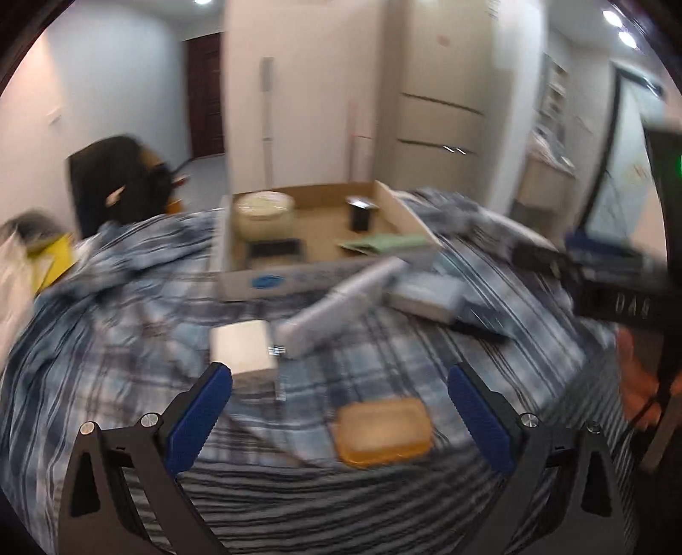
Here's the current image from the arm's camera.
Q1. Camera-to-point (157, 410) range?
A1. 153 mm

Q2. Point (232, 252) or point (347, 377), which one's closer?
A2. point (347, 377)

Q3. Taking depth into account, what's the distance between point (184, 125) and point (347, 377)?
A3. 4529 mm

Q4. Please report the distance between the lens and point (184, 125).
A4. 2971 mm

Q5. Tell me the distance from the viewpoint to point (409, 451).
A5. 136 mm

